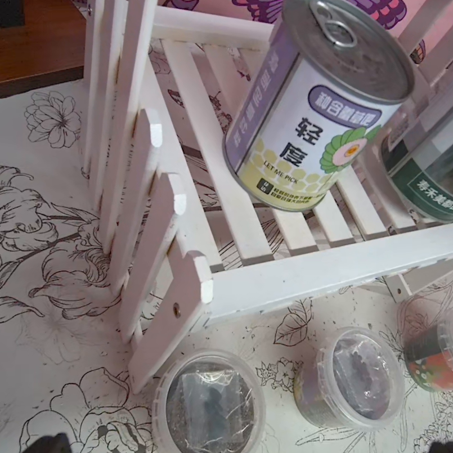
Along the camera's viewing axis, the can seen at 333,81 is 6.4 inches out.
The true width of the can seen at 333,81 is 2.5 inches.
